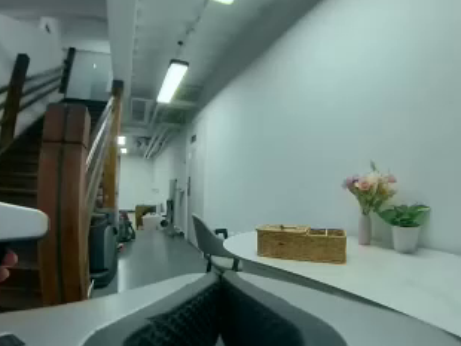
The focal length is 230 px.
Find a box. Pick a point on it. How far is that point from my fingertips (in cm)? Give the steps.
Where the fingertips would meet: at (208, 269), depth ~ 10.7 cm
Box: at (301, 244), depth ~ 73.5 cm
Forward = object depth - fingertip depth = 73.5 - 10.7 = 62.8 cm
Right of the fingertips ~ 27.8 cm
Down from the fingertips ~ 22.7 cm
Distance = sqrt(forward**2 + right**2 + down**2) = sqrt(62.8**2 + 27.8**2 + 22.7**2) = 72.3 cm
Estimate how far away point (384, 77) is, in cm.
89.8
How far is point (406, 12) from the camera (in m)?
0.750
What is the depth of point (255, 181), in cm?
193.3
